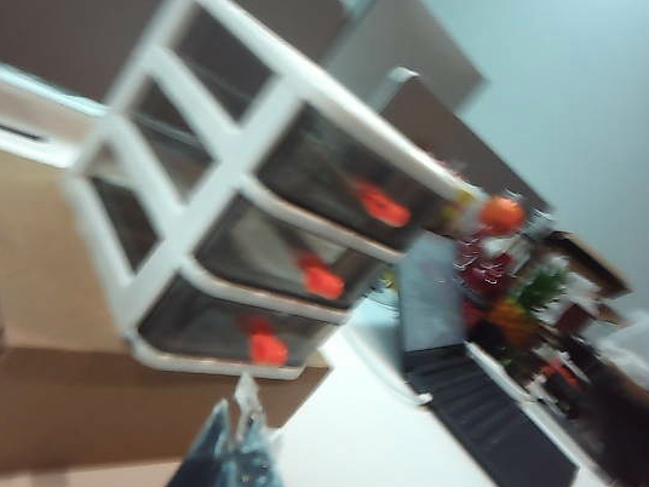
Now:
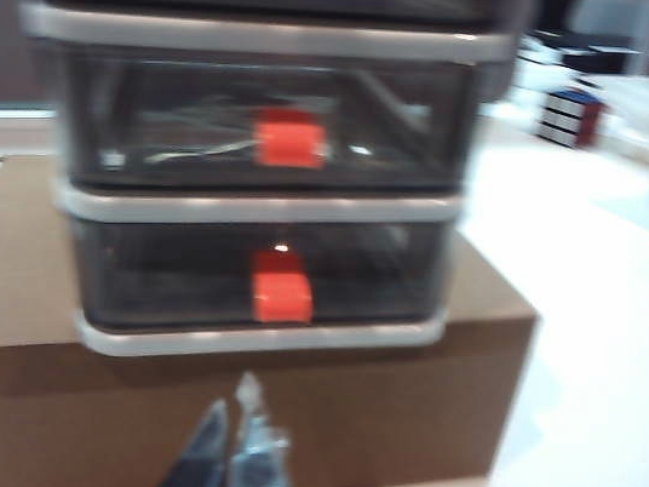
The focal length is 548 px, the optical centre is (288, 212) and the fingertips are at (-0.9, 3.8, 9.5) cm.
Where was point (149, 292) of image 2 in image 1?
[195, 333]
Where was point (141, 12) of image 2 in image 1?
[299, 208]
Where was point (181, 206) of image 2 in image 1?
[252, 296]
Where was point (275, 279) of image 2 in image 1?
[266, 339]
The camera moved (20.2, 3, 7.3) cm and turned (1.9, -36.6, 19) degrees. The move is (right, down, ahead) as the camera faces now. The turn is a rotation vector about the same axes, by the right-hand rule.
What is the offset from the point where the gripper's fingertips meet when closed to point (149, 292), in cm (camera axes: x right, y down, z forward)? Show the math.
In image 1: (195, 333)
Lens distortion: small
Without the rotation = (195, 333) rotated by (-1.9, 36.6, -19) degrees = (619, 332)
Shift in x = 619 - 149 = 470 px
Pixels from centre = 619 - 288 = 331 px
Depth = (focal length * move right - pixels from centre * move ahead) / shift = (548 * 20.2 - 331 * 7.3) / 470 = (11069.6 - 2416.3) / 470 = 8653.3 / 470 = 18.4 cm
Right of the camera = (x - centre x) * depth / focal length = (149 - 288) * 18.4 / 548 = -4.7 cm
Down from the camera = (y - centre y) * depth / focal length = (292 - 212) * 18.4 / 548 = 2.7 cm
Offset = (right, down, depth) - fingertips = (-4.7, 2.7, 18.4) - (-0.9, 3.8, 9.5) = (-3.8, -1.1, 8.9) cm
Between the fingers? no
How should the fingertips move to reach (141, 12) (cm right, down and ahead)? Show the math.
In image 1: (299, 208)
Lens distortion: small
Without the rotation = (299, 208) rotated by (-1.9, 36.6, -19) degrees = (705, 154)
Shift in x = 705 - 141 = 564 px
Pixels from centre = 705 - 288 = 417 px
Depth = (focal length * move right - pixels from centre * move ahead) / shift = (548 * 20.2 - 417 * 7.3) / 564 = (11069.6 - 3044.1) / 564 = 8025.5 / 564 = 14.2 cm
Right of the camera = (x - centre x) * depth / focal length = (141 - 288) * 14.2 / 548 = -3.8 cm
Down from the camera = (y - centre y) * depth / focal length = (12 - 212) * 14.2 / 548 = -5.2 cm
Offset = (right, down, depth) - fingertips = (-3.8, -5.2, 14.2) - (-0.9, 3.8, 9.5) = (-2.9, -9.0, 4.7) cm
Between the fingers? no
